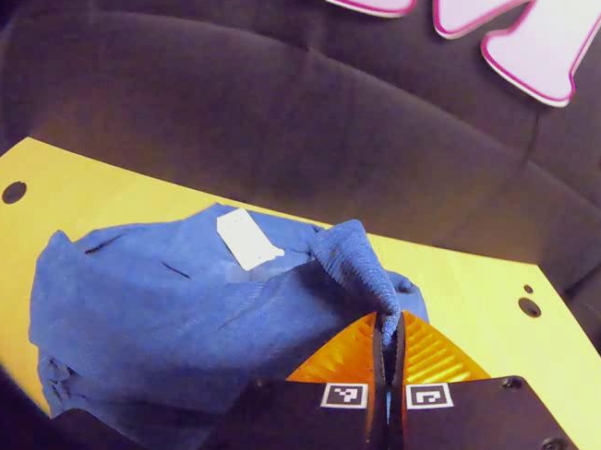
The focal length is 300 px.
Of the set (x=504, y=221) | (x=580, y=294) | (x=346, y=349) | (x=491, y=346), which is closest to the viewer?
(x=346, y=349)

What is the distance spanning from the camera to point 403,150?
13.12 inches

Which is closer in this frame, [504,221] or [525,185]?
[525,185]

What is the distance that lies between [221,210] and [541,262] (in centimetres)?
62.8

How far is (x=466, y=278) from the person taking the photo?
0.43m

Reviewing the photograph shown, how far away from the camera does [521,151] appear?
0.954 feet

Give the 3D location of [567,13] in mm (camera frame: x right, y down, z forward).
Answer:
(273, -282, 139)

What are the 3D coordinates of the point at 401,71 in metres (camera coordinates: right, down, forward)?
(0.096, -0.186, 0.260)

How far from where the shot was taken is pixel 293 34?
0.25 metres

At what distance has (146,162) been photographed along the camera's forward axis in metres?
0.40

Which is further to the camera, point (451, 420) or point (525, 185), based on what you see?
point (525, 185)

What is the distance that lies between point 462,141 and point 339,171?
16.4 centimetres

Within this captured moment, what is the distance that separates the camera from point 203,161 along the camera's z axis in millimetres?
388

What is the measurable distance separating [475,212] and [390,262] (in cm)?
15.8

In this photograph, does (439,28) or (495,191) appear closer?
(439,28)

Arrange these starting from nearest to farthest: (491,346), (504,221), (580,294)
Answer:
(491,346)
(504,221)
(580,294)

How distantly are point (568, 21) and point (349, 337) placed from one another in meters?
0.42

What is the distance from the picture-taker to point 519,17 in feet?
0.56

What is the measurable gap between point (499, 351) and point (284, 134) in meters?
0.44

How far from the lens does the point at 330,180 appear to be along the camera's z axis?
389mm

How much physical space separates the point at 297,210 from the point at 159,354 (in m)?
0.30

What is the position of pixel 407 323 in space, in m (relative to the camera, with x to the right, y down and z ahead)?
(0.046, 0.052, 0.121)

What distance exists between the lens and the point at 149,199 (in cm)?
40.8
